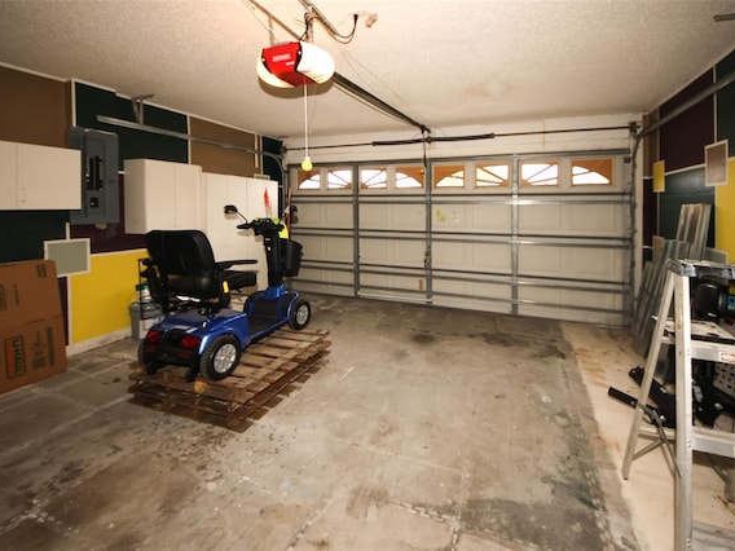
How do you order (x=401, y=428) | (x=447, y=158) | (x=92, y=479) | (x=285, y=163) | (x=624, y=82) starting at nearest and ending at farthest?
(x=92, y=479), (x=401, y=428), (x=624, y=82), (x=447, y=158), (x=285, y=163)

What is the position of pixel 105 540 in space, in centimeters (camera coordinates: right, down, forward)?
(-126, 128, 191)

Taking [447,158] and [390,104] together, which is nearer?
[390,104]

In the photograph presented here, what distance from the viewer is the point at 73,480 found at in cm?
233

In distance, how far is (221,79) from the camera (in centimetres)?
430

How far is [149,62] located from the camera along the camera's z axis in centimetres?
377

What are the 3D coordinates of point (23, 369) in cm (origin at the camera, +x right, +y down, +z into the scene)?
(-315, 86, 361)

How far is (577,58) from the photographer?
368cm

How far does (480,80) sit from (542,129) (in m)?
2.29

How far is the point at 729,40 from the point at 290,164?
6.40 meters

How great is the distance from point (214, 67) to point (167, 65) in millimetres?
429

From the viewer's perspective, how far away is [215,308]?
3463 mm

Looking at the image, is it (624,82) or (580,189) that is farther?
(580,189)

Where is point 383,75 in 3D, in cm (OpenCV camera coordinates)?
(16, -206, 415)

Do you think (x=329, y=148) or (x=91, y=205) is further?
(x=329, y=148)

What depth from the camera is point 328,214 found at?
7.70 metres

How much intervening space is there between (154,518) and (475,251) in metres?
5.67

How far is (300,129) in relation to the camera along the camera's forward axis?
7056 mm

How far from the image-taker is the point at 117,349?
4.53 metres

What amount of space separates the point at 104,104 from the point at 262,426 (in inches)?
162

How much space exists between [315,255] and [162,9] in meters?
5.33

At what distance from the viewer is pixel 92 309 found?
4.56 metres

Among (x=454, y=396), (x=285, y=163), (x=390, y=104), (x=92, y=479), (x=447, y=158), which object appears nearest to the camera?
(x=92, y=479)
